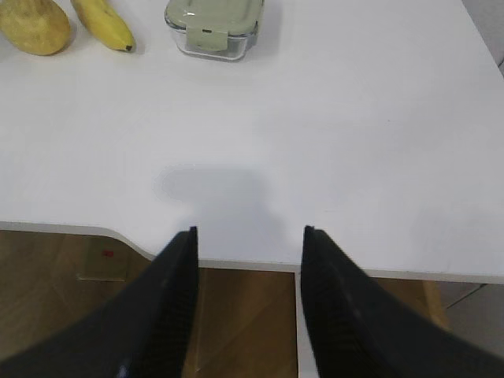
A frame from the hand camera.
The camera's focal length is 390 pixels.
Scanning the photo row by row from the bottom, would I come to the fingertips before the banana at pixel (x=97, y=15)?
yes

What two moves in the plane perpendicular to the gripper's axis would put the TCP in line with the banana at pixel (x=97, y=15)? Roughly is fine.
17 cm left, 5 cm up

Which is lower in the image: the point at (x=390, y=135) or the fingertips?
the fingertips

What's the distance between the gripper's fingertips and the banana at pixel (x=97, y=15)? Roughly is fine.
approximately 42 cm

